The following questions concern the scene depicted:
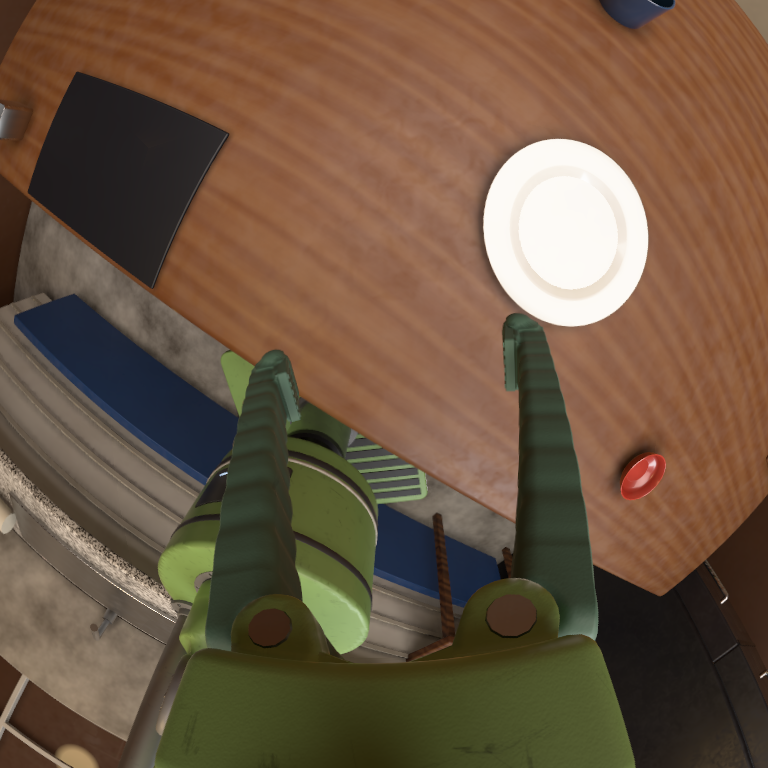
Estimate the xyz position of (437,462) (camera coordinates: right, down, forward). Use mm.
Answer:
(94, 137, 595)

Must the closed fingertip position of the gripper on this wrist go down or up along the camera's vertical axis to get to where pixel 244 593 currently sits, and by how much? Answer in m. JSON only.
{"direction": "down", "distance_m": 0.065}

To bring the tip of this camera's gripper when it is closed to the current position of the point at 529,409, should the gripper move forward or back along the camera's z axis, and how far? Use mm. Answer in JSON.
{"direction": "back", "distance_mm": 113}

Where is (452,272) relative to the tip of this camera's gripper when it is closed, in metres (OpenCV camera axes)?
(0.087, -0.138, 0.231)

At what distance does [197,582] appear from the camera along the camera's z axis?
15.56 inches

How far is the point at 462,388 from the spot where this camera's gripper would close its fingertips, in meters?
0.324

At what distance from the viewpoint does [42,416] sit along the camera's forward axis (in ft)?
3.018

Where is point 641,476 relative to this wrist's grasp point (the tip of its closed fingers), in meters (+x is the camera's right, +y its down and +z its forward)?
(0.551, 0.218, 0.363)

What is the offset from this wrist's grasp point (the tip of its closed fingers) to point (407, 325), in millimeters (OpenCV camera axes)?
(25, -67, 266)

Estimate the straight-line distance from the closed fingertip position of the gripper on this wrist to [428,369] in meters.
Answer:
0.298

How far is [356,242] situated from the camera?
0.452m

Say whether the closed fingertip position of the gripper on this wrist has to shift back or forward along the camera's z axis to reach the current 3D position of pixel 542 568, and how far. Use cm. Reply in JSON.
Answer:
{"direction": "back", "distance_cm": 17.3}

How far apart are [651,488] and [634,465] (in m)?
0.116

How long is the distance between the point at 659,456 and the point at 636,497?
10.7cm

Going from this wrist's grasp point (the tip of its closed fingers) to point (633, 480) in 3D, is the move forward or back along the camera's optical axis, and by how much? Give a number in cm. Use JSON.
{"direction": "forward", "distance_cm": 36.8}

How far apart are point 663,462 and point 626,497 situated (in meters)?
0.109

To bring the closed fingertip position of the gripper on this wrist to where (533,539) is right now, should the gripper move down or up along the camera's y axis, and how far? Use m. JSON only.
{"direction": "down", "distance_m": 0.052}

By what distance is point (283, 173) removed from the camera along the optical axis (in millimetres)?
412

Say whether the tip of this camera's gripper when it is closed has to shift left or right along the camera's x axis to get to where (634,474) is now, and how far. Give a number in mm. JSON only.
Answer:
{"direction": "right", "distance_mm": 525}

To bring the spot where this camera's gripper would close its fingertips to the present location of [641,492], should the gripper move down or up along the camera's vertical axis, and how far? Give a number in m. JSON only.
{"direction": "down", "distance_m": 0.254}
